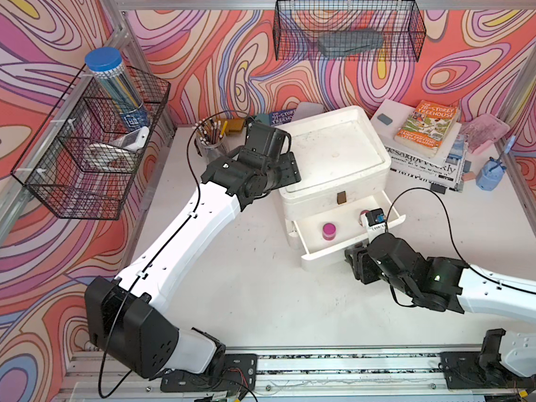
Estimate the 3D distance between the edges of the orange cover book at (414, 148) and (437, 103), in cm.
19.6
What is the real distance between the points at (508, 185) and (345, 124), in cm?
57.6
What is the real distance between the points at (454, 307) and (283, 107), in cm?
84.9
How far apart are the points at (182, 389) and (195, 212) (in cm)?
48.8
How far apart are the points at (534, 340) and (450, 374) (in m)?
0.233
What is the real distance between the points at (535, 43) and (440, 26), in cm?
30.5
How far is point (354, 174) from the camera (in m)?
0.787
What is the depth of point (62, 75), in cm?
74.6
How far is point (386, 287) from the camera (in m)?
0.876
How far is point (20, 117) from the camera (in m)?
0.648
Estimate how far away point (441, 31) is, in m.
1.002
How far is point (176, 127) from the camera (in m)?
1.241
